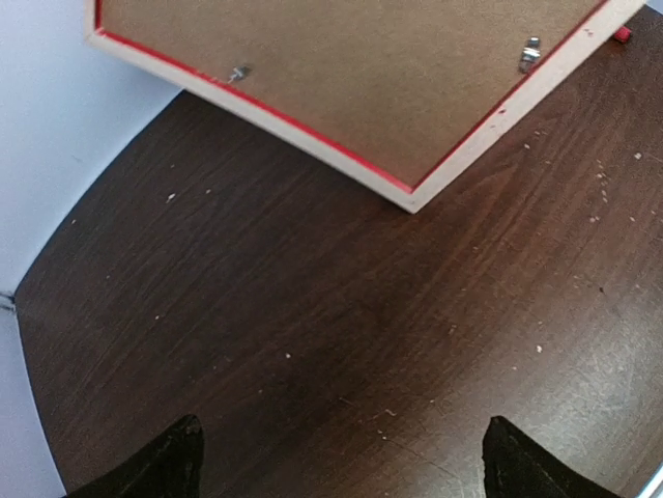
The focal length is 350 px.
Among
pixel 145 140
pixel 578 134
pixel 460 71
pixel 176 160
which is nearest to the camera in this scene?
pixel 460 71

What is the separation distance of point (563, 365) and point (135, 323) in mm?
400

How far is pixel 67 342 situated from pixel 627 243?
61.9 cm

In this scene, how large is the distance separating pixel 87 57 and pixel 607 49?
692mm

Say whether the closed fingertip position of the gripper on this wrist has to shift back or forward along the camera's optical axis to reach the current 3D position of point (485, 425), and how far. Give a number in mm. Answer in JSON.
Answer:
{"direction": "forward", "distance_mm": 122}

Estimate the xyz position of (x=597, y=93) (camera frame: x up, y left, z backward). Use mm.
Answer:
(181, -280, -280)

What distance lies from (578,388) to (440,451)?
11.3 centimetres

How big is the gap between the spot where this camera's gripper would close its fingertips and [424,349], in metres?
0.17

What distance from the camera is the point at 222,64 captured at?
8.55 inches

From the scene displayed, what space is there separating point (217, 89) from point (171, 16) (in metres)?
0.07

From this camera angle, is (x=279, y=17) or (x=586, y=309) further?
(x=586, y=309)

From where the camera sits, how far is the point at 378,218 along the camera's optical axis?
29.4cm

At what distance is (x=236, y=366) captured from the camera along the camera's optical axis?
0.28 metres

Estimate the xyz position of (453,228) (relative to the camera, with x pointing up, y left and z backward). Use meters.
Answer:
(0.025, -0.092, -0.274)

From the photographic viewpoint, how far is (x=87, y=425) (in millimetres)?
299

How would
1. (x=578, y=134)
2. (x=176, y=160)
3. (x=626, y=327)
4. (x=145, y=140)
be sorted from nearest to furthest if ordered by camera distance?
(x=626, y=327), (x=578, y=134), (x=176, y=160), (x=145, y=140)

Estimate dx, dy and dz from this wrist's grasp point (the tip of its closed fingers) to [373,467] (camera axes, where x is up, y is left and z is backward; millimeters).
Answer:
(-100, -23, -133)

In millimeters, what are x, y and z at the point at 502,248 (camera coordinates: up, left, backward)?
(9, -129, -257)

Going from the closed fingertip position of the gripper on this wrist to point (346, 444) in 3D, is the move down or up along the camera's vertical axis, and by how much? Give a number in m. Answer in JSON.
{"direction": "down", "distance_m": 0.085}

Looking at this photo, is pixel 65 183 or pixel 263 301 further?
pixel 65 183

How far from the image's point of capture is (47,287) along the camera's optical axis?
39.5 centimetres

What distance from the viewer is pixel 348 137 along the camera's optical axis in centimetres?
24.3

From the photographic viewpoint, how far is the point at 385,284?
27.2cm

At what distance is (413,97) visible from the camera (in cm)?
20.4

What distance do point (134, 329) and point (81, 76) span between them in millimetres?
364

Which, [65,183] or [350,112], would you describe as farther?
[65,183]

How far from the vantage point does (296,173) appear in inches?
13.12
